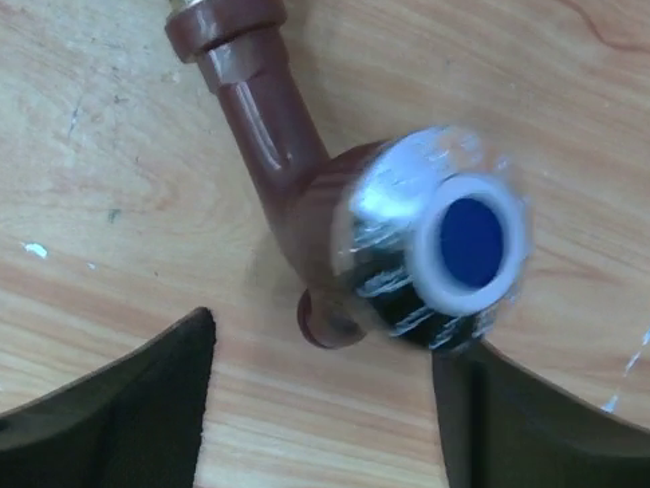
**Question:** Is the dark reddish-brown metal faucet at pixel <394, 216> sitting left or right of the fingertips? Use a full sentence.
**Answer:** In the photo, the dark reddish-brown metal faucet at pixel <394, 216> is found to the right of the gripper.

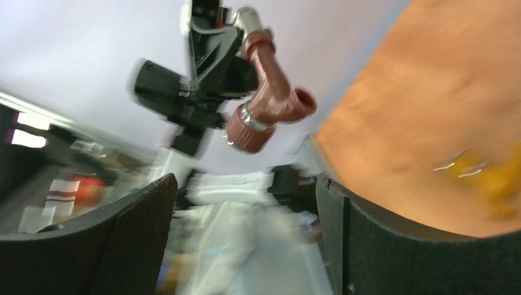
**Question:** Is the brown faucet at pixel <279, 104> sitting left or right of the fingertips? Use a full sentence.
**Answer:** In the photo, the brown faucet at pixel <279, 104> is found to the right of the gripper.

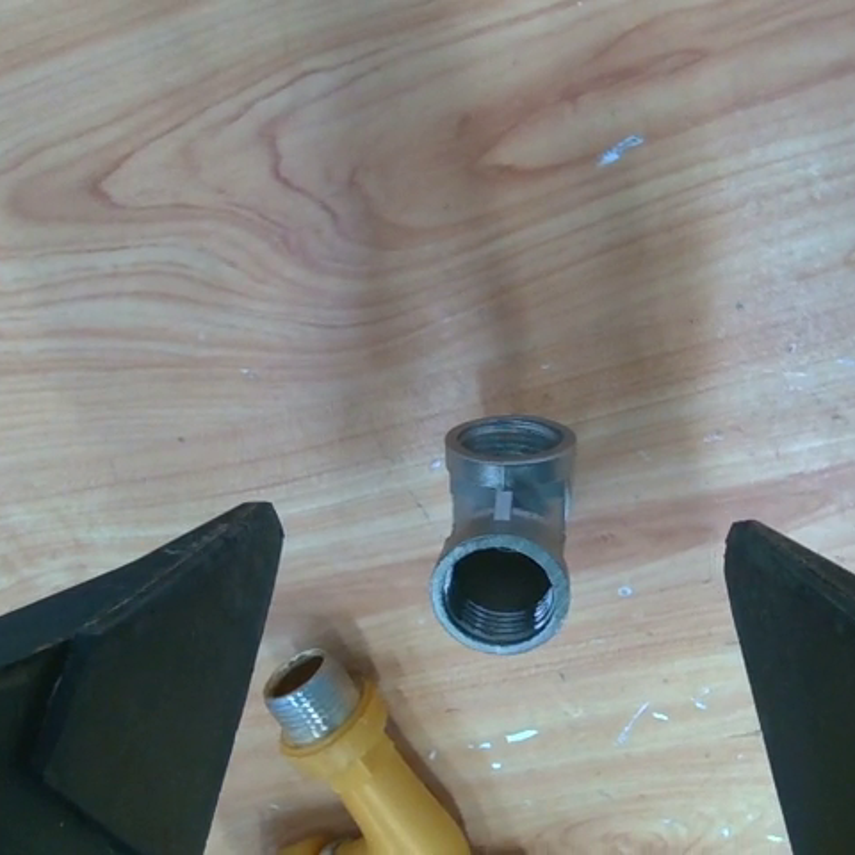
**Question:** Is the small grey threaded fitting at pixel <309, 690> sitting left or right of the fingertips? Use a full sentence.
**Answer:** In the photo, the small grey threaded fitting at pixel <309, 690> is found to the left of the gripper.

